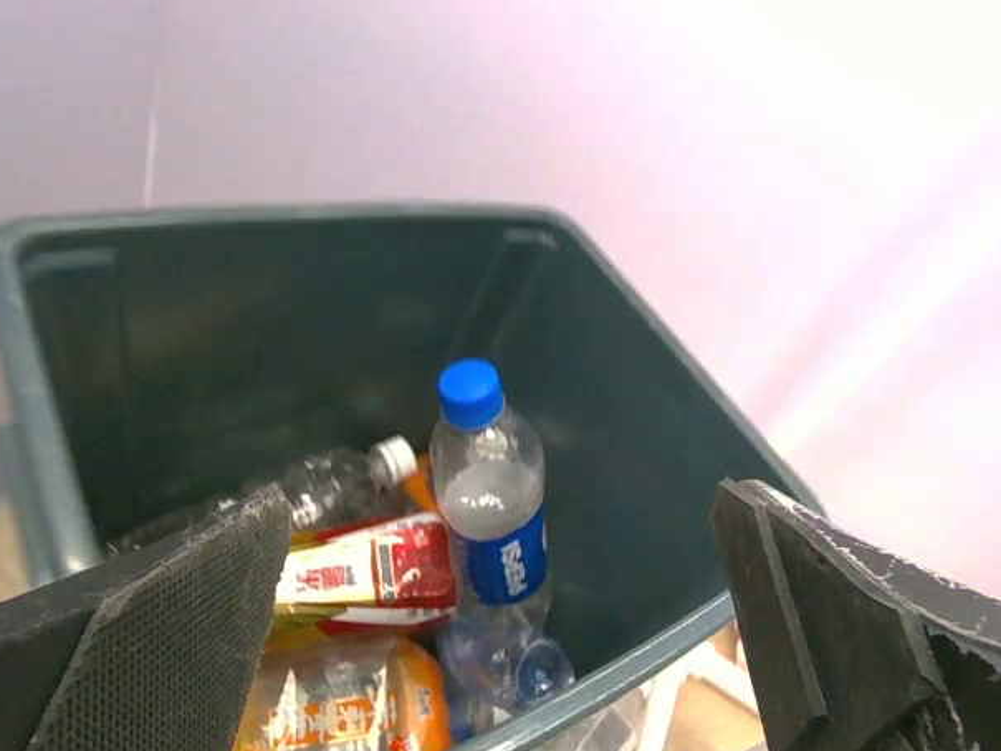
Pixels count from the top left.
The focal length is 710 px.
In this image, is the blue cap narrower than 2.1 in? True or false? True
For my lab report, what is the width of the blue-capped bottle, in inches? It measures about 2.2 in.
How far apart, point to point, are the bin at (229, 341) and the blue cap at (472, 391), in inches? Straight line: 6.0 in.
